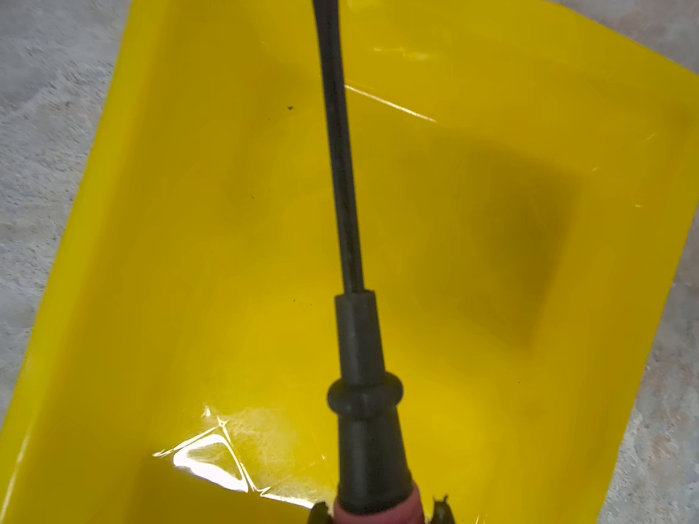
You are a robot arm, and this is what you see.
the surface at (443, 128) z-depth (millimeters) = 187
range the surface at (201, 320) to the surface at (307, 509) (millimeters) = 96
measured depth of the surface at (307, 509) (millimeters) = 191
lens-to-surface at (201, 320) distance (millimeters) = 199
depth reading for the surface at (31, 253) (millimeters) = 212
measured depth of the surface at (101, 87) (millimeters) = 213
